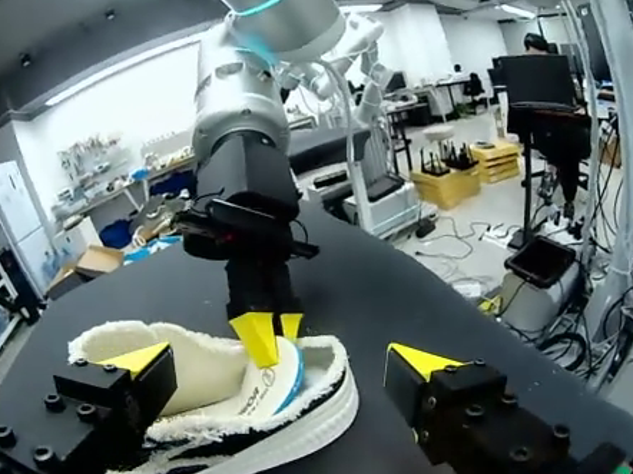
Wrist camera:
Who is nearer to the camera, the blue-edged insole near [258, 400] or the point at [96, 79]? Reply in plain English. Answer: Between the blue-edged insole near [258, 400] and the point at [96, 79], the lens is nearest to the blue-edged insole near [258, 400].
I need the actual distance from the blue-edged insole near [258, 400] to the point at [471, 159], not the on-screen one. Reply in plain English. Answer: Taking depth into account, the blue-edged insole near [258, 400] and the point at [471, 159] are 236.0 cm apart.
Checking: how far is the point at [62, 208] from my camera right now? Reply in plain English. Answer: The depth at the point at [62, 208] is 325.5 cm.
